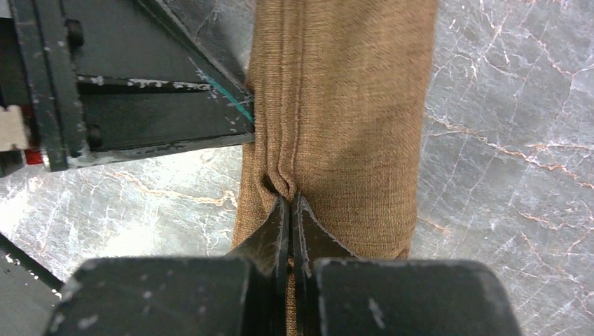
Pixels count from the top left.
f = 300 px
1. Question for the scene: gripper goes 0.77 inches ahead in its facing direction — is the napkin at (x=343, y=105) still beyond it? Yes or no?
Yes.
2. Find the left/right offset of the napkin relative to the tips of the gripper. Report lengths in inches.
1.0 inches right.
